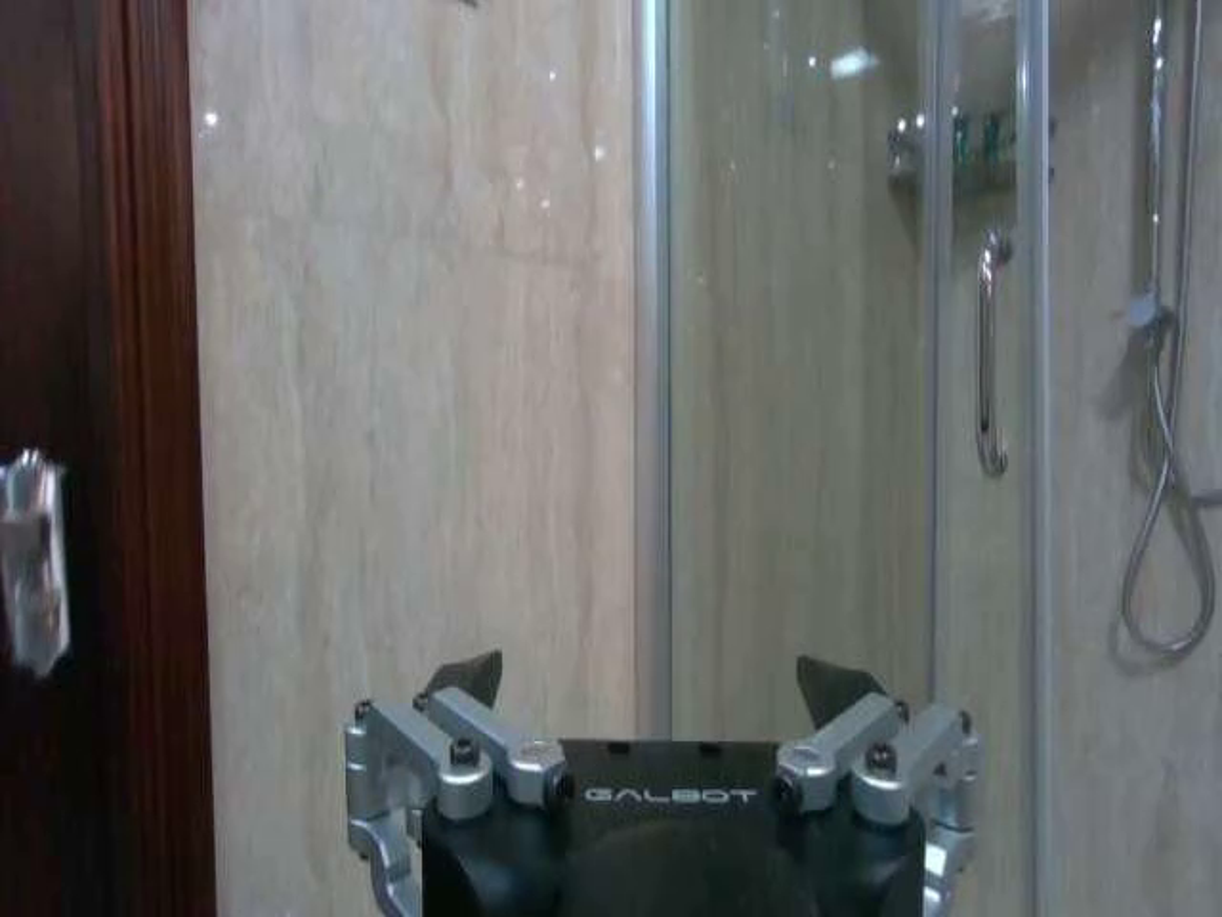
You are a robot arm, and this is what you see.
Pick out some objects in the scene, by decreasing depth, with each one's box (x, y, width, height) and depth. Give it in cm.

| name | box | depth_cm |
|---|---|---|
| silver shower hose | [1121, 0, 101, 661] | 107.5 |
| glass bathroom shelf | [888, 128, 130, 69] | 55.0 |
| dark wooden door | [0, 0, 214, 915] | 53.3 |
| glass shower door | [934, 0, 105, 917] | 53.2 |

